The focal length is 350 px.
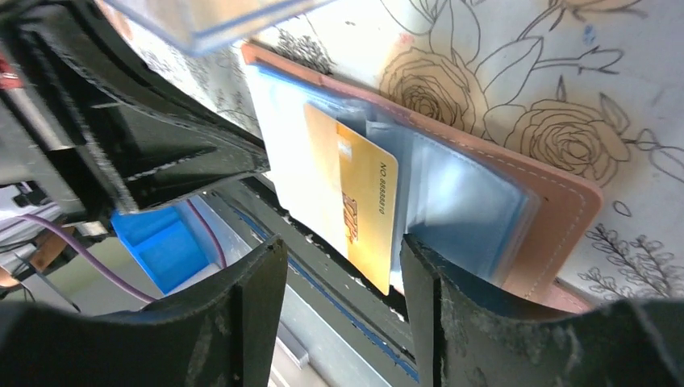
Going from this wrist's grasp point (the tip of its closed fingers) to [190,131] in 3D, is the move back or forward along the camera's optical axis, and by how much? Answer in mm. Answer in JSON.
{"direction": "forward", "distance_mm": 33}

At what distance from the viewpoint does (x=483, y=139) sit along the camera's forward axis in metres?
0.103

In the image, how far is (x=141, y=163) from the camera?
185mm

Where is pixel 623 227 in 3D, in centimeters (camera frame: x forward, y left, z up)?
(8.7, -7.1, -0.8)

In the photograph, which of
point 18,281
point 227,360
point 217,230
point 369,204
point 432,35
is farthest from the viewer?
point 18,281

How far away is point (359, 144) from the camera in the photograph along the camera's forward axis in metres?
0.133

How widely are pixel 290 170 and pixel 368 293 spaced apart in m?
0.100

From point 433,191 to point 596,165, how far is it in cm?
4.8

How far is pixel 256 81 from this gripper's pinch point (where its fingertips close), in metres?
0.084

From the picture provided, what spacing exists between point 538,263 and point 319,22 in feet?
0.362

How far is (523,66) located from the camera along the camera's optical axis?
0.084 meters

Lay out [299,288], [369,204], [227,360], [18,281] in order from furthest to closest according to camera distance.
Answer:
[18,281]
[299,288]
[369,204]
[227,360]

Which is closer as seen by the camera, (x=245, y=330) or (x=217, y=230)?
(x=245, y=330)

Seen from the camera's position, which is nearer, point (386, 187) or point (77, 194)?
point (386, 187)

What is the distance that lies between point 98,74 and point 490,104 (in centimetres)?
15.5

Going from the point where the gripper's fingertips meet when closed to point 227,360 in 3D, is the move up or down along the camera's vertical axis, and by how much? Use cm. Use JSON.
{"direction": "down", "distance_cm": 1.7}

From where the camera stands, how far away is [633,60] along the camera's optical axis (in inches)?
2.70

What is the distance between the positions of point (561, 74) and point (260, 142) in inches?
6.46

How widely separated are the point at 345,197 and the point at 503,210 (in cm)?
7.3

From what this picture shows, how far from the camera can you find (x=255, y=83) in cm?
16.4

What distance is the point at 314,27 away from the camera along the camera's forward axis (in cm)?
13.0

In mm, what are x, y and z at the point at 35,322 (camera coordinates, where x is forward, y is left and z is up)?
(33, 30, -12)

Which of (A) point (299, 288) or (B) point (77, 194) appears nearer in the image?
(B) point (77, 194)

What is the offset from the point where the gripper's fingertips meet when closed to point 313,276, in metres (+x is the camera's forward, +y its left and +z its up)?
(0.145, 0.026, -0.049)

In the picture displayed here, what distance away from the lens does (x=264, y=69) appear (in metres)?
0.156

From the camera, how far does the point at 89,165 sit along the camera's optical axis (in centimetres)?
16.9

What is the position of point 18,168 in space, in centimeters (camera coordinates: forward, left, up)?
(15.9, 15.1, 1.4)
